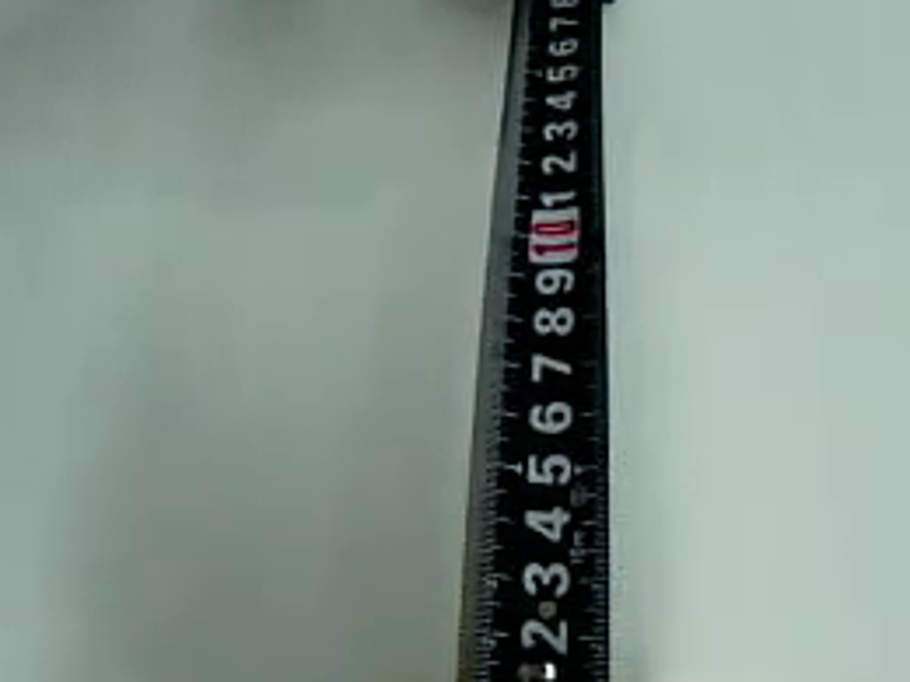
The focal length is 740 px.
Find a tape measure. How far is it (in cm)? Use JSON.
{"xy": [537, 578], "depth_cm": 12.2}
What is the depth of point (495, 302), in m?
0.152
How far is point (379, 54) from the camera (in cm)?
19.0
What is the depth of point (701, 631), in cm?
13.3
